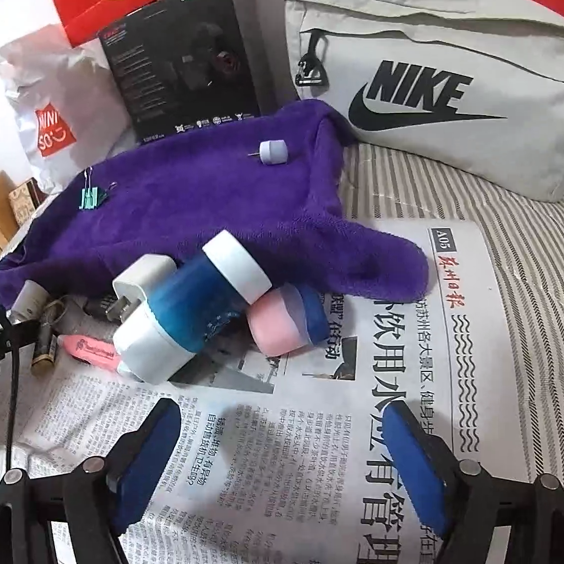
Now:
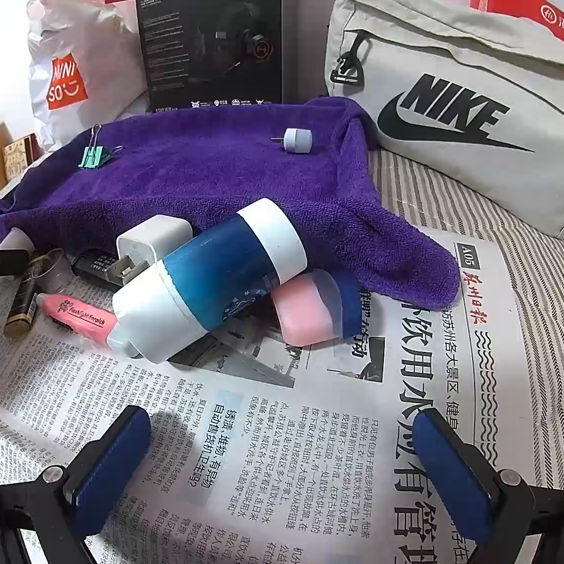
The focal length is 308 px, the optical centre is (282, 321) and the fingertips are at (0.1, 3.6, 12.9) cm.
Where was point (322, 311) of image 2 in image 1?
[289, 322]
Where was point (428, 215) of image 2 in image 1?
[405, 204]
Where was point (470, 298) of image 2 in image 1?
[446, 281]
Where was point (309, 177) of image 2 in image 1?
[285, 188]
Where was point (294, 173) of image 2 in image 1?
[272, 186]
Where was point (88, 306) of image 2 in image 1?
[100, 342]
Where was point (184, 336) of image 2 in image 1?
[175, 361]
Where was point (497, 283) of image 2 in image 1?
[475, 263]
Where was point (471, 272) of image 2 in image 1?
[447, 255]
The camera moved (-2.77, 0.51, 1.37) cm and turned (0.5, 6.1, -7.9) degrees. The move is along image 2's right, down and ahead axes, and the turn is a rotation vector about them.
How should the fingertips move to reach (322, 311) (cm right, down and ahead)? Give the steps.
Match in image 1: (289, 322)
Lens distortion: small
Without the rotation = (289, 322) rotated by (-0.5, -6.1, 7.9) degrees = (256, 323)
Shift in x = 256 - 322 = -66 px
Pixels from centre = 256 - 282 = -26 px
Depth = (focal length * move right - pixels from centre * move ahead) / shift = (308 * (-2.77) - (-26) * 1.37) / (-66) = (-853.16 - (-35.62)) / (-66) = -817.54 / (-66) = 12.4 cm
Right of the camera = (x - centre x) * depth / focal length = (322 - 282) * 12.4 / 308 = 1.6 cm
Down from the camera = (y - centre y) * depth / focal length = (311 - 321) * 12.4 / 308 = -0.4 cm
From the fingertips = (right, down, depth) - fingertips = (1.6, -0.4, 12.4) - (0.1, 3.6, 12.9) = (1.5, -4.0, -0.5) cm
If I closed now, would that point be between the fingertips? no
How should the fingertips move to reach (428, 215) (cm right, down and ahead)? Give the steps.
Match in image 1: (405, 204)
Lens distortion: too large to triangulate
Depth by eye ≈ 19.7 cm
Right of the camera ≈ 10.6 cm
Down from the camera ≈ -7.7 cm
From the fingertips = (right, down, depth) - fingertips = (10.6, -7.7, 19.7) - (0.1, 3.6, 12.9) = (10.5, -11.3, 6.8) cm
If I closed now, would that point be between the fingertips? no
